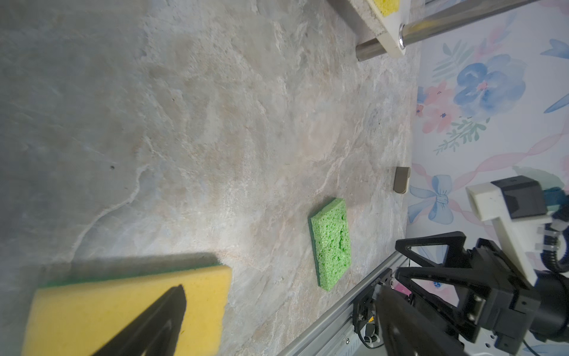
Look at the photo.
**Judging sizes from this photo as if everything were the same distance away, would you overestimate or underestimate the size of the green sponge at 330,235 relative to the yellow sponge at 78,314?**
underestimate

**If a point cloud filter discards everything nearer than a cutoff distance, which of the green sponge at 330,235 or the yellow sponge at 78,314 could survive while the other is cut?**
the green sponge

**Nudge the green sponge at 330,235 a little rightward in the picture: are the yellow sponge at 78,314 and the green sponge at 330,235 then closer together or further apart?**
further apart

**With pixel x increasing to the right, is the image centre's x minus the yellow sponge at 78,314's x-coordinate negative or positive?**
positive

